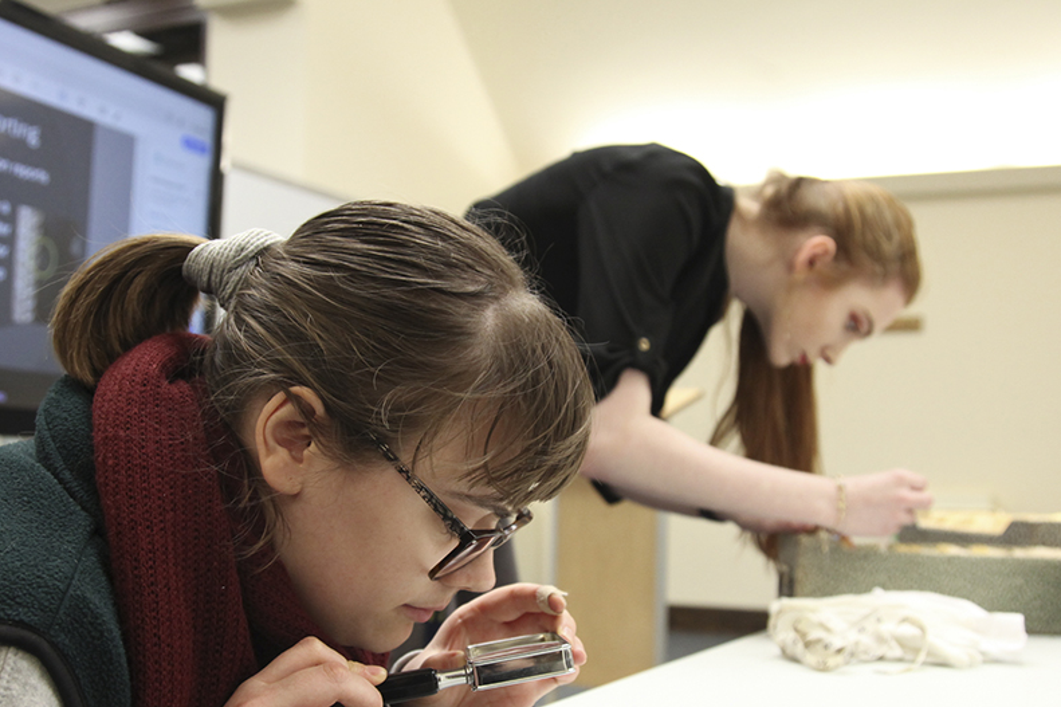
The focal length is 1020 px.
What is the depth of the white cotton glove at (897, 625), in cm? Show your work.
Opposite edges: (768, 633), (1025, 628)
Physical size ≈ 28.0 cm
Apparent size = √((1025 − 768)² + (633 − 628)²) = 257 px
Depth = focal length × physical size / apparent size = 1020 × 28.0 / 257 = 111.1 cm
